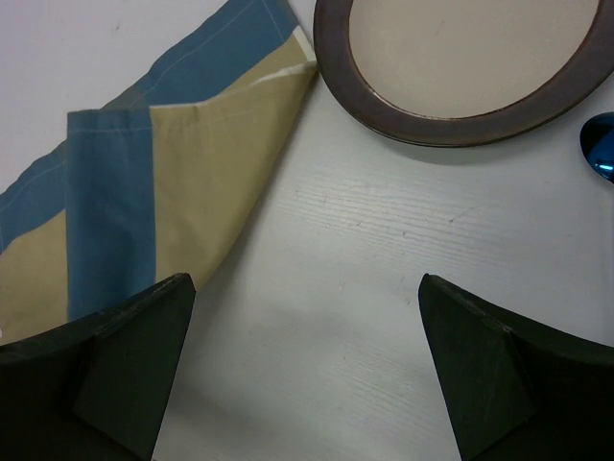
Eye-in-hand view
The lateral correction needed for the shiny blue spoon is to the right.
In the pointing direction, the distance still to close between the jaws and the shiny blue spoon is 13.1 centimeters.
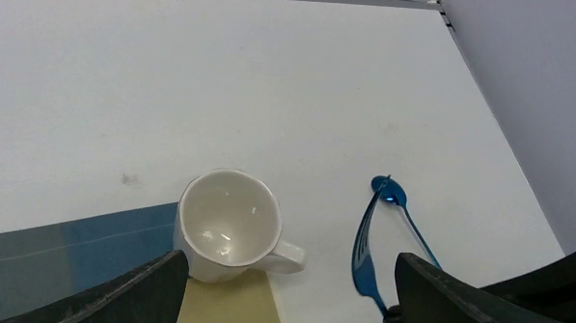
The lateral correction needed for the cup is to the left.
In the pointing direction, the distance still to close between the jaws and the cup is 14.7 centimeters.
